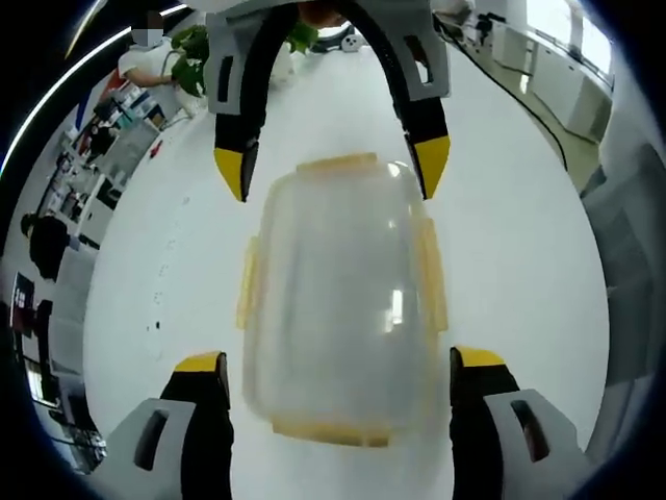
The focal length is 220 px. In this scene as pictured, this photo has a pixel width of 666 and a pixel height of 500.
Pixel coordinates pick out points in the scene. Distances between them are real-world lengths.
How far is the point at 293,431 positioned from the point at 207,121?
67.5cm

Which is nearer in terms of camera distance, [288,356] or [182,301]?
[288,356]

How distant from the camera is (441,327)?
0.152m

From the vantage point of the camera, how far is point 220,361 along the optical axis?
83mm

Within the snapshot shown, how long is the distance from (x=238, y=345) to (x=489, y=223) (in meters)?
0.268

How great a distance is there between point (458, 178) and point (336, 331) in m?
0.194

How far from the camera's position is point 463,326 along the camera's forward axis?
0.148 metres

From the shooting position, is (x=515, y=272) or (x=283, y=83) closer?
(x=515, y=272)

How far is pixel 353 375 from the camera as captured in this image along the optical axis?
154mm

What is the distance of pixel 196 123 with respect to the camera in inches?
18.88

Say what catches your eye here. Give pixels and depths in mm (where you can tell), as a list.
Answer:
- big white table (520, 240): 160 mm
- clear plastic food container (338, 302)

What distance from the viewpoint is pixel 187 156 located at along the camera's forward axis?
384 mm

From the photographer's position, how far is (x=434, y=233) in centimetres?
18.5

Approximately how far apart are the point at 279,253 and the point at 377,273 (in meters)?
0.097

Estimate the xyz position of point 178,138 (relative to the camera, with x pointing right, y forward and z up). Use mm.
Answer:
(-495, 482, 348)

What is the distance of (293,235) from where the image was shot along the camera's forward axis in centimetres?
21.8

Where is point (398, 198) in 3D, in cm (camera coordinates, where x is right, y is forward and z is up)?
(5.9, 20.8, 5.1)

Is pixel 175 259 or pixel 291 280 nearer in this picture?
pixel 291 280
